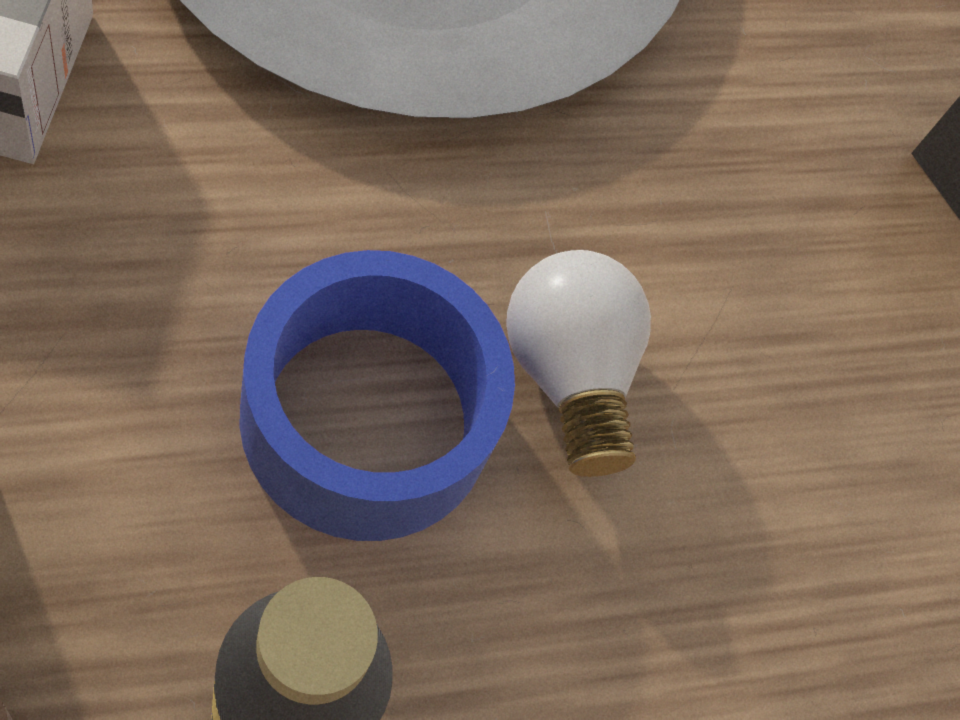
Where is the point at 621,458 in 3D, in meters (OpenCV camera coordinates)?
(0.052, 0.036, 0.540)

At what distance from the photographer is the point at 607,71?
62.7cm

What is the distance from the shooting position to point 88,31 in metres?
0.61

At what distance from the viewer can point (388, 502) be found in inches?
19.91

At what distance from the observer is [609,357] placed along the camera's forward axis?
1.784 ft

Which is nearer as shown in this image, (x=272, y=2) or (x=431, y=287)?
(x=431, y=287)

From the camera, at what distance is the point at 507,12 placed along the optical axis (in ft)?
2.13

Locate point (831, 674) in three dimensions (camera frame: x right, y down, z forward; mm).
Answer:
(133, 119, 559)

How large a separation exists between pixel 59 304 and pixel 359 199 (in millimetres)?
127

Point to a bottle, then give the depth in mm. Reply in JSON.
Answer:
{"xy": [304, 657], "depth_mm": 369}

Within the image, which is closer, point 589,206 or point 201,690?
point 201,690

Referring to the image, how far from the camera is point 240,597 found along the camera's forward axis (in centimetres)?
53.0

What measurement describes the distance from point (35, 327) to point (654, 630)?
10.22 inches

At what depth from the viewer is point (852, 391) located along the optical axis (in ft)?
2.00

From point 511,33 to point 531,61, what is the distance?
0.02 m

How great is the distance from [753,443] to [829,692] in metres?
0.10

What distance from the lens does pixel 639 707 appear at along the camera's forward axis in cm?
54.1
